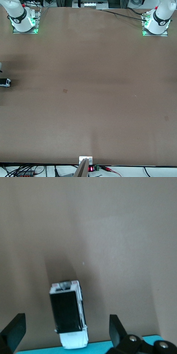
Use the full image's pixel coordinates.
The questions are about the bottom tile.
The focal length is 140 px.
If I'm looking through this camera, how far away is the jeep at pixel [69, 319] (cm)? Looks like 22.2 cm.
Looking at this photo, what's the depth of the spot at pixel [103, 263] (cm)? 27.1 cm, roughly.
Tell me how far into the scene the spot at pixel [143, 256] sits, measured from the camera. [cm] It's roughly 27.0 cm from the lens.
